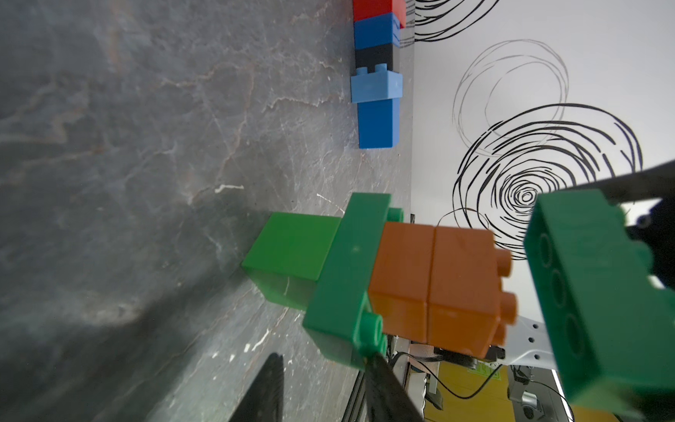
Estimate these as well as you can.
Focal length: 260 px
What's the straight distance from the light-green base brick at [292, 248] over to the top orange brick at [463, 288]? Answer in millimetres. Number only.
65
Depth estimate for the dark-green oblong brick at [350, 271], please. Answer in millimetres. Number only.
94
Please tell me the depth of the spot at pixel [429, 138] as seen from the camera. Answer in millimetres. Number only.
612
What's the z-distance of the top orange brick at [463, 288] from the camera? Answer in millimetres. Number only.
83
